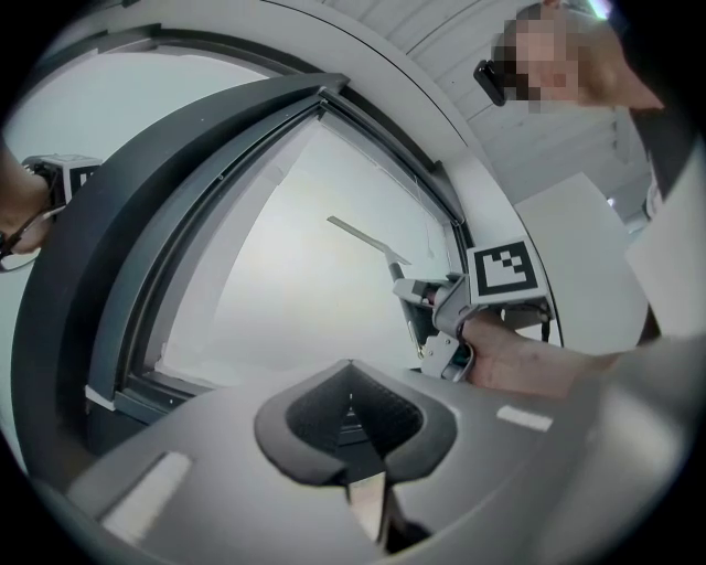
> Checking: how far is the point at x=434, y=169 from my camera right now, in centimeters?
106 cm
> What is the distance between the camera and the point at x=494, y=204, in centimeters?
64 cm
> What is the distance between the camera and the point at x=371, y=310, in centimeters?
33 cm
> What is the distance between the camera and the point at x=475, y=355, in centimeters?
13 cm
> Compute the depth of the point at x=313, y=344 in camera coordinates. Report lengths in centimeters.
24 cm
> If I'm looking through this camera, how far away is the point at x=319, y=289, in centimeters?
27 cm
